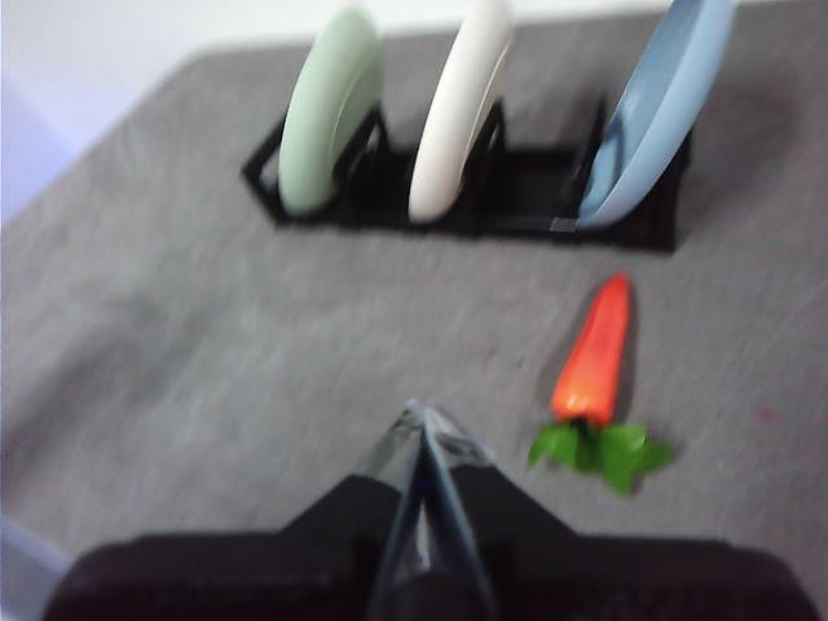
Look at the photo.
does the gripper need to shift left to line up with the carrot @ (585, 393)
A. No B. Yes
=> A
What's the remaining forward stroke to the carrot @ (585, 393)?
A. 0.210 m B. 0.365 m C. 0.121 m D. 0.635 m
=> A
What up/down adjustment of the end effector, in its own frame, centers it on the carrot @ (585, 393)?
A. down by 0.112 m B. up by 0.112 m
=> A
